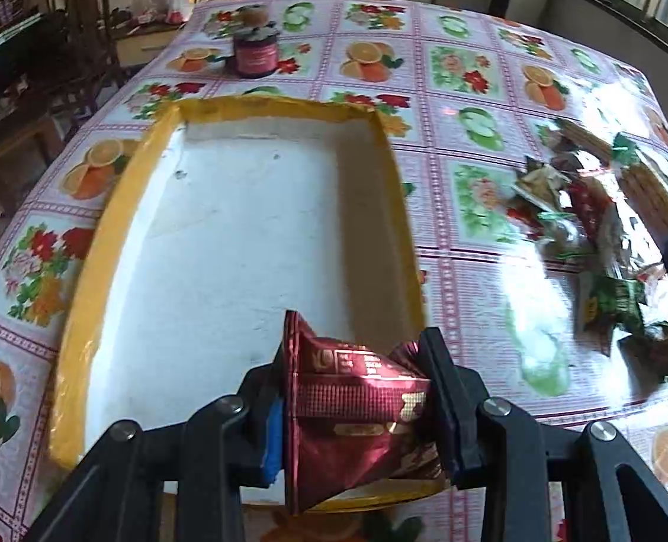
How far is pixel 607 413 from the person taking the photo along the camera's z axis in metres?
0.177

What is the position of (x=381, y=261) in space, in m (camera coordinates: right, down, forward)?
(0.031, -0.006, 0.242)

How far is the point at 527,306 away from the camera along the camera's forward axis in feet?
0.743

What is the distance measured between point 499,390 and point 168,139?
0.310 metres

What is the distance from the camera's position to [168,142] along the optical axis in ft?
0.890

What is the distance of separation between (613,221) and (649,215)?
0.463 ft

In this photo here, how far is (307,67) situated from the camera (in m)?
0.416

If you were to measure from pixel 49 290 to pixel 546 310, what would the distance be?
0.362 metres

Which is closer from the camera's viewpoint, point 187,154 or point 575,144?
point 187,154

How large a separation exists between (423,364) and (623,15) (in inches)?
77.47

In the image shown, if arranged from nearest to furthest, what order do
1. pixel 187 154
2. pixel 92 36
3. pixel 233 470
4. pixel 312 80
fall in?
pixel 233 470 < pixel 187 154 < pixel 312 80 < pixel 92 36

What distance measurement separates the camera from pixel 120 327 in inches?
7.97

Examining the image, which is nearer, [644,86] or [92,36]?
[644,86]

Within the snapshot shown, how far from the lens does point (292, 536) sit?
5.63 inches

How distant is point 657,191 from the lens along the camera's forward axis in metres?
0.106

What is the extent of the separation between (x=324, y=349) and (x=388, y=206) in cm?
18.2

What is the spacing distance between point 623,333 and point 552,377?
87mm

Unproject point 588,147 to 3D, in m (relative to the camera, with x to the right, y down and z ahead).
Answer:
(0.281, -0.135, 0.315)

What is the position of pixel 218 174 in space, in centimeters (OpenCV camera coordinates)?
(-9.7, -7.9, 28.6)

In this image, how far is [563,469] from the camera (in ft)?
0.206

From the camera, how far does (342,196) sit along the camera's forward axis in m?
0.277

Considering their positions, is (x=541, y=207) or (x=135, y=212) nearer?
(x=135, y=212)

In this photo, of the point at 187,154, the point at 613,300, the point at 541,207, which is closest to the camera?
the point at 613,300
